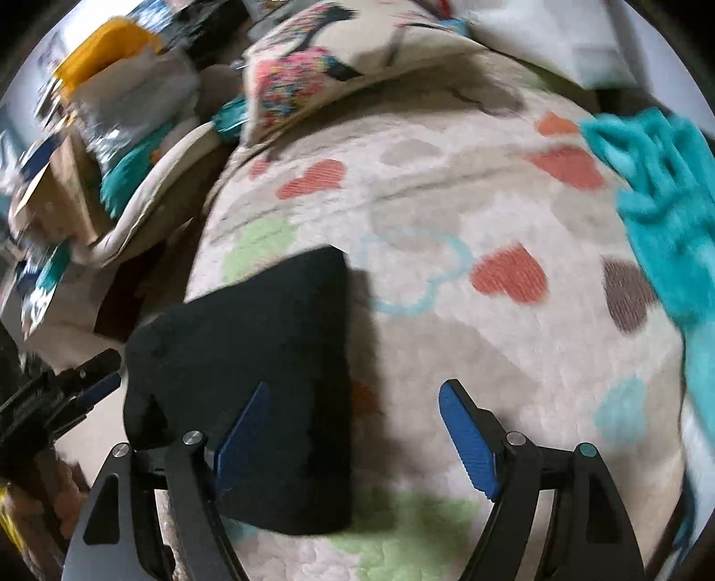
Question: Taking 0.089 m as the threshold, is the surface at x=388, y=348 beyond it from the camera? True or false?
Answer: True.

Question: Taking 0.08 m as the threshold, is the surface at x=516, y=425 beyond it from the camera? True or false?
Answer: True.

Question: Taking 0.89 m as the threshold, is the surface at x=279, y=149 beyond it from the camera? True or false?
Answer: False.

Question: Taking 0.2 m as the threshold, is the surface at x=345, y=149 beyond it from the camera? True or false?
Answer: True.

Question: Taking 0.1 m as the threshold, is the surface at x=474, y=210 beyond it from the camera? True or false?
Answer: True.

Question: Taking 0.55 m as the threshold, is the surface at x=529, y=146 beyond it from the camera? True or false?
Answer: False.

